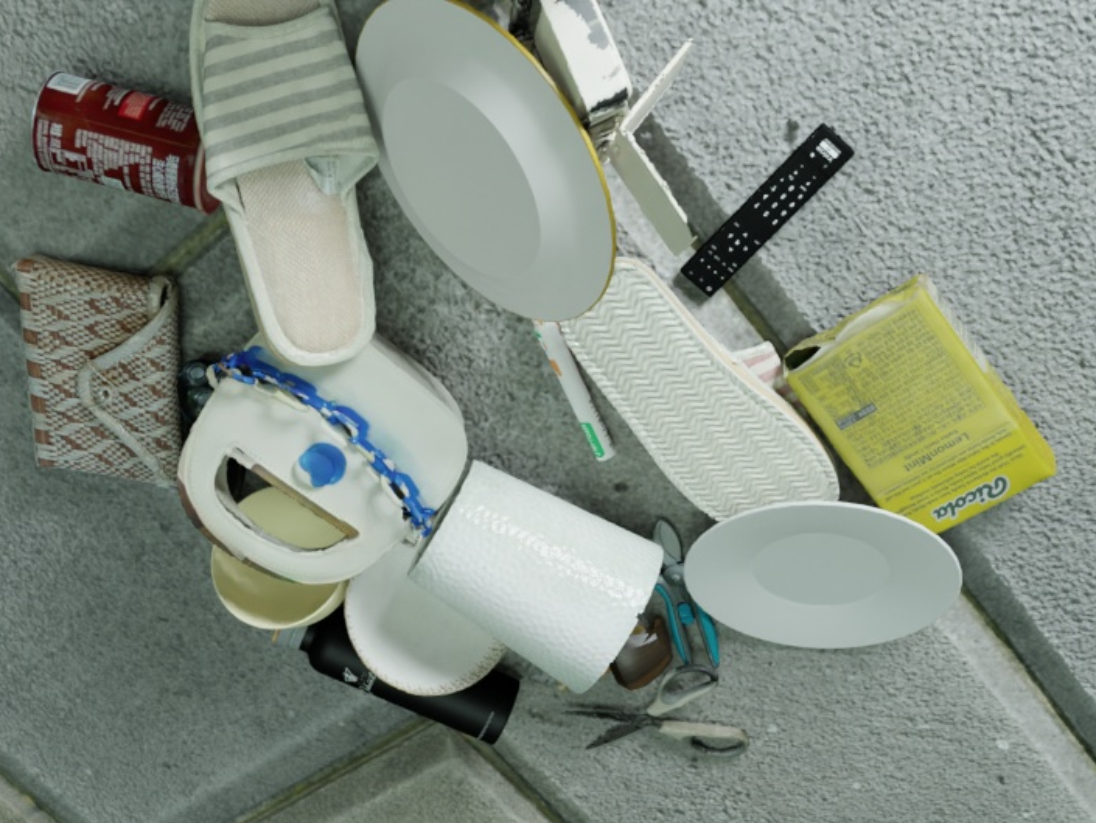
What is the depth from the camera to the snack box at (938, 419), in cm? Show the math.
Edges: (845, 318), (986, 511)
Actual size across the view ≈ 17.2 cm
Apparent size = √((986 - 845)² + (511 - 318)²) = 239 px
Focal length ≈ 1430 px
Depth = focal length · actual size / apparent size = 1430 · 17.2 / 239 = 102.9 cm
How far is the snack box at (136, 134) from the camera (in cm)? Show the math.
Edges: (33, 116), (203, 159)
Actual size across the view ≈ 12.1 cm
Apparent size = √((203 - 33)² + (159 - 116)²) = 175 px
Depth = focal length · actual size / apparent size = 1430 · 12.1 / 175 = 98.9 cm
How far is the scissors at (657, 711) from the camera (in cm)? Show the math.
Edges: (567, 710), (748, 744)
Actual size across the view ≈ 16.0 cm
Apparent size = √((748 - 567)² + (744 - 710)²) = 184 px
Depth = focal length · actual size / apparent size = 1430 · 16.0 / 184 = 124.3 cm
